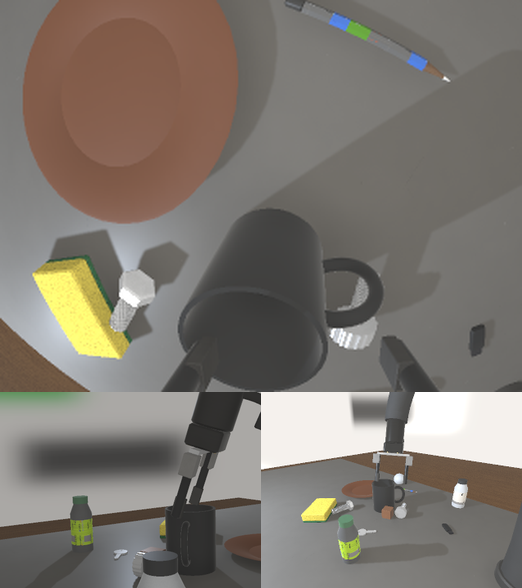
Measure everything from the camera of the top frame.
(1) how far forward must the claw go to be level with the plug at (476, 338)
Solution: About 11.1 centimetres
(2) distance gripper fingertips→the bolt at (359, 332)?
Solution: About 9.4 centimetres
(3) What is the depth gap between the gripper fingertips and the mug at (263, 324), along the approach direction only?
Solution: About 7.2 centimetres
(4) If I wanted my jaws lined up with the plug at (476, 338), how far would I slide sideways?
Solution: Right by 18.5 centimetres
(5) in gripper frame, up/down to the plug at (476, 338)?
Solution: Down by 6.1 centimetres
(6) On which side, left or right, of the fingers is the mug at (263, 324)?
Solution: Left
